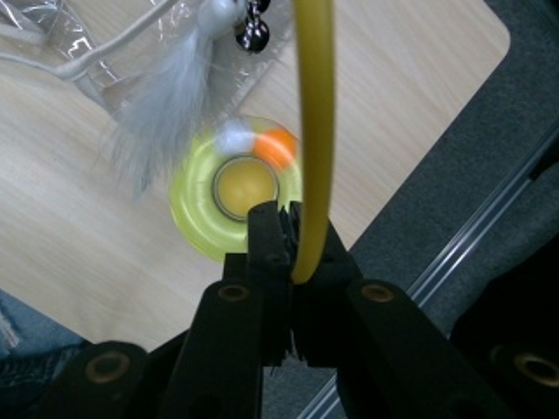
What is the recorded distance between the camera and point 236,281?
0.078 m

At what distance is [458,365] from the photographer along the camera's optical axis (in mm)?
55

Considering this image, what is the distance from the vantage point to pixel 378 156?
0.466 meters

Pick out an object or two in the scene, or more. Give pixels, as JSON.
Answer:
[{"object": "orange ball", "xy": [278, 147]}, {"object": "thin yellow wand", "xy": [315, 131]}, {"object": "small bell", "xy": [255, 30]}, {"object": "white feather", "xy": [166, 96]}]

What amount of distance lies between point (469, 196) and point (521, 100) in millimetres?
321

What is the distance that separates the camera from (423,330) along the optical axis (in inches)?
2.48

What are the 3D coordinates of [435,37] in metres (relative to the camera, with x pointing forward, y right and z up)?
(0.453, 0.181, 0.200)

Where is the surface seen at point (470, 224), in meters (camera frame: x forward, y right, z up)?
(1.245, 0.601, -0.047)

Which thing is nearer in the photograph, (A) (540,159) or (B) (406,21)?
(B) (406,21)

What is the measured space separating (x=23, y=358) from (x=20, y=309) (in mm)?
62

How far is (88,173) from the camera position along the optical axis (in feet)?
1.298

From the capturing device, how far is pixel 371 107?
45.2cm

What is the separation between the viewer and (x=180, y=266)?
438 millimetres

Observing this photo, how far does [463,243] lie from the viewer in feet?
4.126

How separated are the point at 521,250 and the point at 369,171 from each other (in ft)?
3.516

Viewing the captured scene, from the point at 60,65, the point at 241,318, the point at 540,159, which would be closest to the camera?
the point at 241,318

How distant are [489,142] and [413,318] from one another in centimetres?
131.0

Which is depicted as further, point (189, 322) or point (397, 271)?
point (397, 271)
